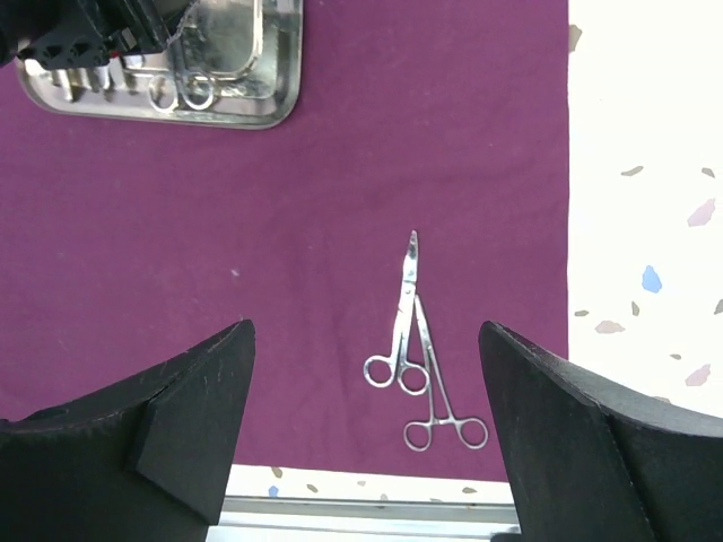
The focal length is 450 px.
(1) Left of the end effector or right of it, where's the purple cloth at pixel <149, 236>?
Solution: Left, judging by the image.
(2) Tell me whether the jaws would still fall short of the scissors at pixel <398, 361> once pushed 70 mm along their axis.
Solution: Yes
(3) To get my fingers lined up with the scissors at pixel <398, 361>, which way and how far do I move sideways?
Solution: I'd say 24 mm right.
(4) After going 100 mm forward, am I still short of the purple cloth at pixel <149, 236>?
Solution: Yes
